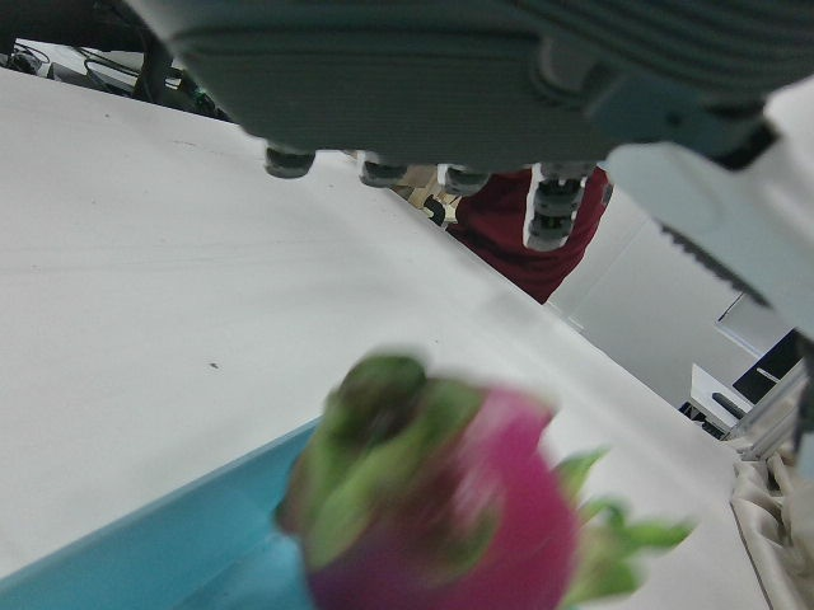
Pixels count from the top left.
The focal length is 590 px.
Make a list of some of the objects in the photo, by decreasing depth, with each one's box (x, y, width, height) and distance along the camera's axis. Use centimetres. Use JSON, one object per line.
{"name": "beige cloth", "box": [731, 454, 83, 156], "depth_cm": 88.7}
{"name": "pink dragon fruit", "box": [277, 356, 412, 254], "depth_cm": 16.5}

